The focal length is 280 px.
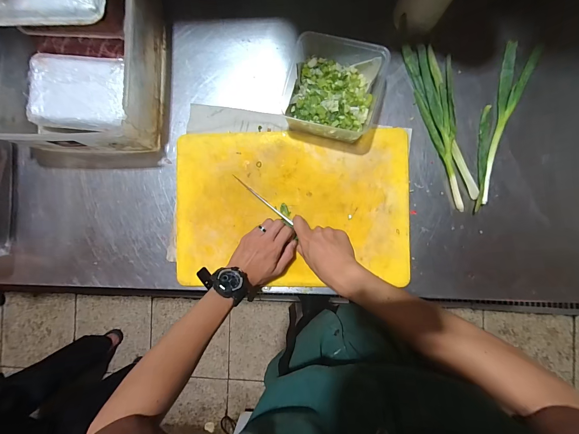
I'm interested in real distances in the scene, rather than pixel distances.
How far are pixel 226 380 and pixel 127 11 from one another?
1.402m

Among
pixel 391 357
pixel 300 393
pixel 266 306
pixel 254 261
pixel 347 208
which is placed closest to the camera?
pixel 300 393

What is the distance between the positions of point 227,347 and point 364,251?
1.077m

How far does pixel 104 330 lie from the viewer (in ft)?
4.420

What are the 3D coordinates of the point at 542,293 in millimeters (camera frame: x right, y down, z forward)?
(463, 141, 513)

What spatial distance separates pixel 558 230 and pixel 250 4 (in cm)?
82.7

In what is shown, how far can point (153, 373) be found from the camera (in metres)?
0.325

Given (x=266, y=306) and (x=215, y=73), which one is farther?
(x=266, y=306)

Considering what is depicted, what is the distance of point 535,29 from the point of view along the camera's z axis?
515 mm

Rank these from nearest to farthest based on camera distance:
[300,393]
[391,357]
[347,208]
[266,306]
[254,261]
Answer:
1. [300,393]
2. [391,357]
3. [254,261]
4. [347,208]
5. [266,306]

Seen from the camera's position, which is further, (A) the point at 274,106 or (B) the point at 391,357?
(A) the point at 274,106

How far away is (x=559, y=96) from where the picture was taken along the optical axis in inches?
20.16

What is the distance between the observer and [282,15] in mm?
709

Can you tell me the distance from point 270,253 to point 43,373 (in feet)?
4.188

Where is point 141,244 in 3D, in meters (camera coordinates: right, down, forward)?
(-0.298, 0.055, 0.564)

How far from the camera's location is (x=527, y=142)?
51.0 cm

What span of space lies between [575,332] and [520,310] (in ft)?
0.800

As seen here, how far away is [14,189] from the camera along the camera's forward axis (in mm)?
579

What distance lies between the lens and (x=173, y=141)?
559mm

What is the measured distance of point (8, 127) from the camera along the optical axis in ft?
1.710

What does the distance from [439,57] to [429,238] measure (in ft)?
1.136

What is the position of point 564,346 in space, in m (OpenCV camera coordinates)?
(1.192, 0.561, 1.214)

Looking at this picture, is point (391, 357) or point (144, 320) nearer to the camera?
point (391, 357)
